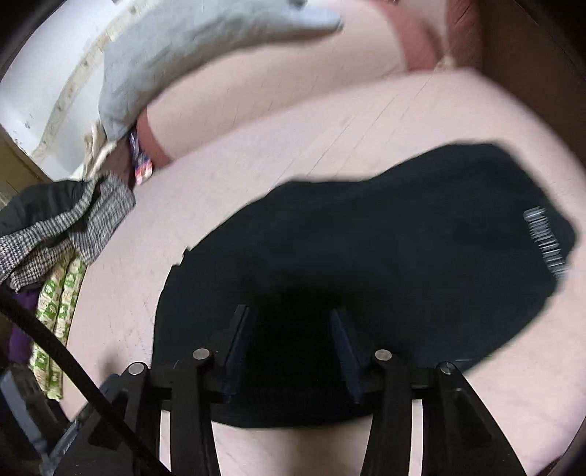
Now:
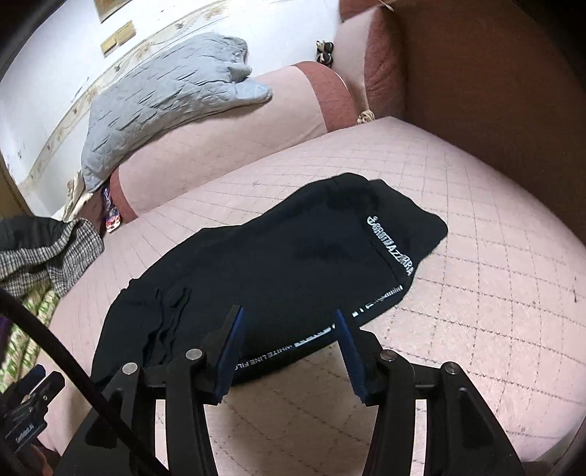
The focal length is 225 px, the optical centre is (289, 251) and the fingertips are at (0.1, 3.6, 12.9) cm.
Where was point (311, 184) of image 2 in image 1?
[455, 146]
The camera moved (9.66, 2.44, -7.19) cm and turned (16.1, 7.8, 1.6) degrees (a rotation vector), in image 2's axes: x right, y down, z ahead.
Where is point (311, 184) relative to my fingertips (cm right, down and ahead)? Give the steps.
In image 1: (455, 146)
Lens distortion: too large to triangulate
Estimated depth ≈ 24.1 cm
Right of the camera ≈ 2.4 cm
Down from the camera ≈ -7.4 cm
From the fingertips = (right, down, depth) - fingertips = (2.4, -7.4, 24.1) - (0.1, 3.6, 12.9) = (2.3, -11.0, 11.2) cm
If I closed now, would that point be between the fingertips? no
